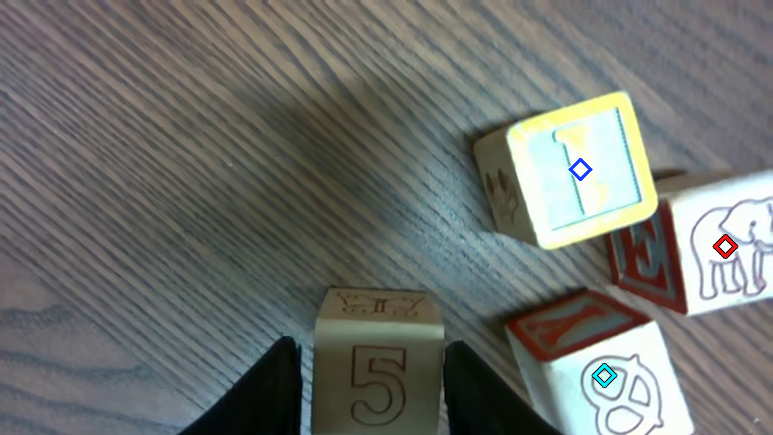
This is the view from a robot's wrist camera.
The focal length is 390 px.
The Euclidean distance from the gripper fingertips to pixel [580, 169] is 6.4 cm.
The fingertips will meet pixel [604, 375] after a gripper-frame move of 5.2 cm right, 0.1 cm down and 0.4 cm back.
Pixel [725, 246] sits 9.0 cm from the camera.
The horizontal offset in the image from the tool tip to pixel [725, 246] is 7.9 cm right.
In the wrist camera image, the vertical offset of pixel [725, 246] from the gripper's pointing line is 2.7 cm up.
